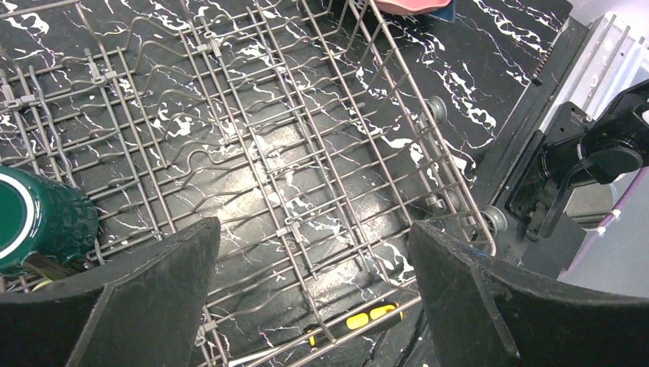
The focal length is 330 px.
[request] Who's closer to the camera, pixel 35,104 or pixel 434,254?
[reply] pixel 434,254
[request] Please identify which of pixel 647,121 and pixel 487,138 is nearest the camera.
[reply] pixel 647,121
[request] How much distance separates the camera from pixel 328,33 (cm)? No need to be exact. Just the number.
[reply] 42
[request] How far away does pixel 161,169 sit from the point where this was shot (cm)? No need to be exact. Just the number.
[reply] 36
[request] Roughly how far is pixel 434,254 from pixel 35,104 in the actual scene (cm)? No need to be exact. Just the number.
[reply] 42
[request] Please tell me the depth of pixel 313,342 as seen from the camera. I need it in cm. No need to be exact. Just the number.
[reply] 34
